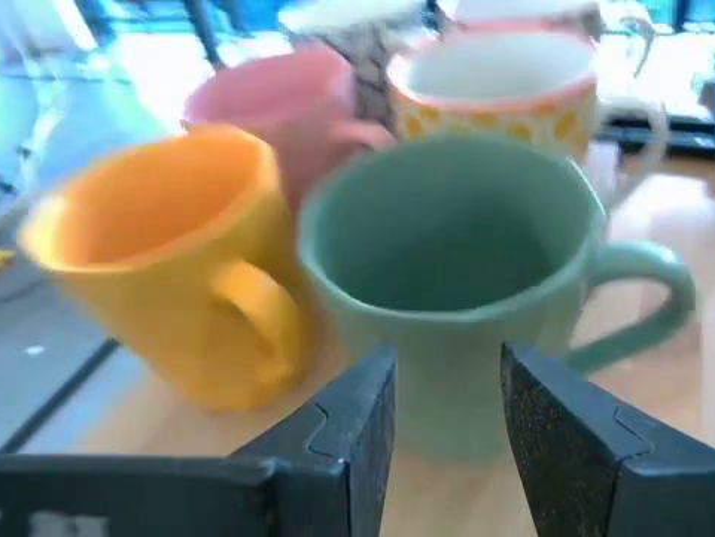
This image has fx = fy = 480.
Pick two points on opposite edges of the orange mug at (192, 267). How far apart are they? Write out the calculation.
Real span ≈ 8.2 cm
Edges: (122, 344), (281, 173)
Span in pixels = √((281 - 122)² + (344 - 173)²) = 233 px
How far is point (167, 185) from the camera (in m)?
0.20
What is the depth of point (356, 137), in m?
0.22
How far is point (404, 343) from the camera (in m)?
0.13
